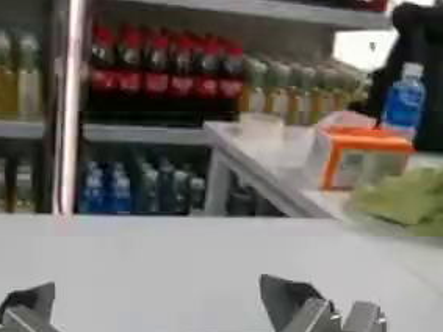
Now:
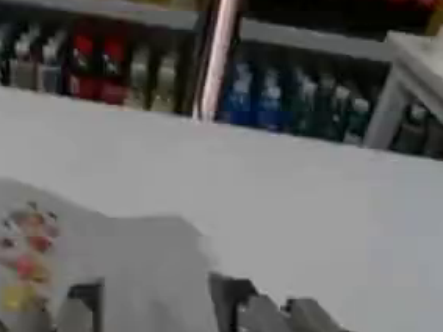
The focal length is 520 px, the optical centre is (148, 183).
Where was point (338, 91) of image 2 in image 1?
[177, 174]
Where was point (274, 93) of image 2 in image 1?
[123, 183]
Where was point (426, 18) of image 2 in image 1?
[234, 107]
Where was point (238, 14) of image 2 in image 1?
[81, 121]
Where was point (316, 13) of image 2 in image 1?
[146, 112]
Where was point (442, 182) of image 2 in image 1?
[245, 232]
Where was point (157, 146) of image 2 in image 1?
[21, 239]
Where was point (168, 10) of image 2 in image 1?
[17, 123]
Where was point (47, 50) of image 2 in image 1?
out of view
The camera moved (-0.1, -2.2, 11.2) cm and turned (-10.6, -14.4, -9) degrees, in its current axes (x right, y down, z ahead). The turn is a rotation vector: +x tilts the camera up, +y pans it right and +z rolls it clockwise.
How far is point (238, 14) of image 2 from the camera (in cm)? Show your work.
Same point in image 1: (81, 121)
Lens distortion: small
Without the rotation = (81, 121) rotated by (10.6, 14.4, 9) degrees = (231, 20)
Shift in x = 231 − 238 = -7 px, too small to triangulate
Depth ≈ 107.2 cm
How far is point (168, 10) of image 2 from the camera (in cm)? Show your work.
Same point in image 1: (17, 123)
Lens distortion: small
Without the rotation = (17, 123) rotated by (10.6, 14.4, 9) degrees = (166, 15)
Shift in y = 15 − 10 = 5 px, too small to triangulate
Depth ≈ 115.7 cm
